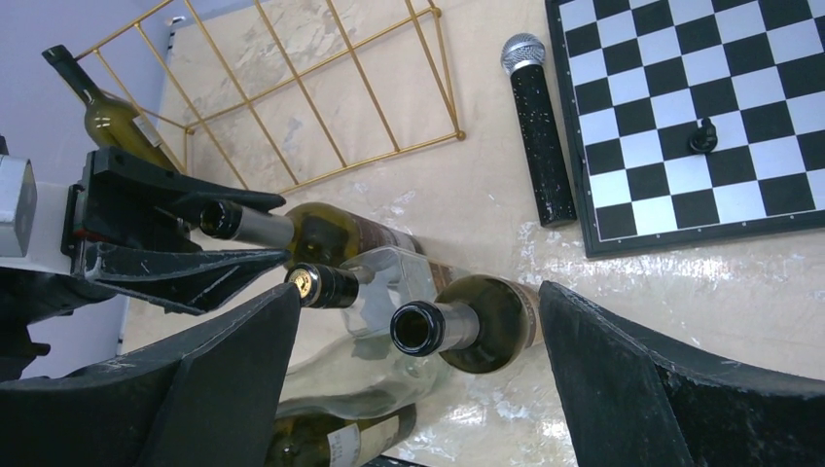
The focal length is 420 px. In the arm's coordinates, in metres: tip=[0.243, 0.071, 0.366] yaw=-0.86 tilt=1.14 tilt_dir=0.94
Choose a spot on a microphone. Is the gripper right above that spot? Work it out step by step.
Microphone: at (522, 53)
Spot straight below the gripper: (522, 336)
Offset right in the image: about -0.003 m
Offset up in the image: about 0.319 m
Image right, in the arm's axes = (cos(yaw), sin(yaw)) = (cos(-0.86), sin(-0.86)) = (0.652, -0.758)
Image up, in the arm's axes = (-sin(yaw), cos(yaw)) = (0.758, 0.652)
Move = offset right * image right + offset up * image up = -0.003 * (0.652, -0.758) + 0.319 * (0.758, 0.652) = (0.240, 0.210) m
Goal = tip + move = (0.243, 0.071) + (0.240, 0.210) = (0.483, 0.281) m
Distance to move = sqrt(0.240^2 + 0.210^2) = 0.319 m
Lined up (within 0.02 m)? 0.319 >= 0.02, so no
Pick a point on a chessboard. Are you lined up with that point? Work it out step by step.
Chessboard: at (668, 63)
Spot straight below the gripper: (522, 336)
Offset right in the image: about 0.140 m
Offset up in the image: about 0.279 m
Image right, in the arm's axes = (cos(yaw), sin(yaw)) = (cos(-0.86), sin(-0.86)) = (0.652, -0.758)
Image up, in the arm's axes = (-sin(yaw), cos(yaw)) = (0.758, 0.652)
Move = offset right * image right + offset up * image up = 0.140 * (0.652, -0.758) + 0.279 * (0.758, 0.652) = (0.303, 0.076) m
Goal = tip + move = (0.243, 0.071) + (0.303, 0.076) = (0.546, 0.147) m
Distance to move = sqrt(0.303^2 + 0.076^2) = 0.312 m
Lined up (within 0.02 m)? 0.312 >= 0.02, so no
